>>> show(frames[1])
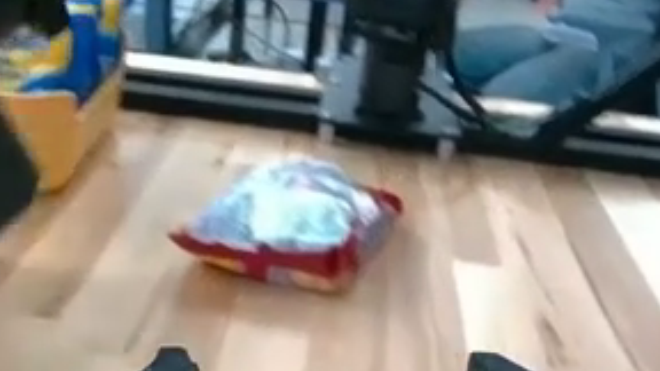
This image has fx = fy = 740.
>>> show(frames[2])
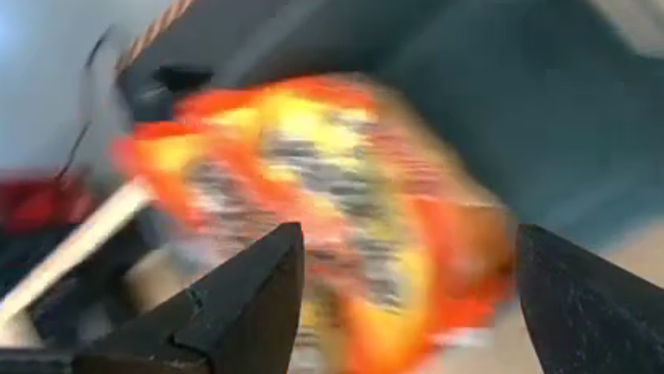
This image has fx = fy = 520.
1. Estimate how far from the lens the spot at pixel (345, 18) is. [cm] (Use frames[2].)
21.0 cm.
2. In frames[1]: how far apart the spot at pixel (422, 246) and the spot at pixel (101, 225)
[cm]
22.0 cm.
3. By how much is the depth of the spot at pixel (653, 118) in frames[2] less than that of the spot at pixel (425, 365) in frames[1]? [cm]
17.8 cm.
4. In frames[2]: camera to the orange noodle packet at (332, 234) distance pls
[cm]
17.7 cm.
